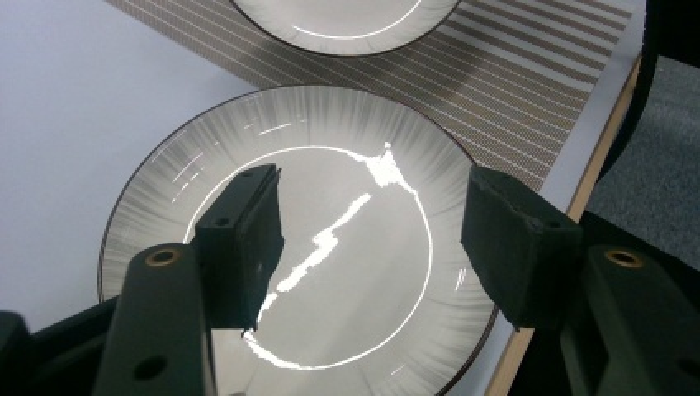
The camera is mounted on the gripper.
How much distance separates the camera from the spot at x=45, y=157? (in cm)
23.4 centimetres
How much distance separates the camera from the spot at x=628, y=170? (in cm)
110.3 centimetres
How much distance separates the camera from the spot at x=682, y=193? (in cm)
106.0 centimetres
How much distance separates the camera from the spot at x=75, y=183? (in cm)
22.3 centimetres
How much distance separates the camera from the spot at x=476, y=119? (in cm)
25.7 centimetres
How much distance separates the camera from the spot at x=502, y=334? (in cm)
17.8 centimetres
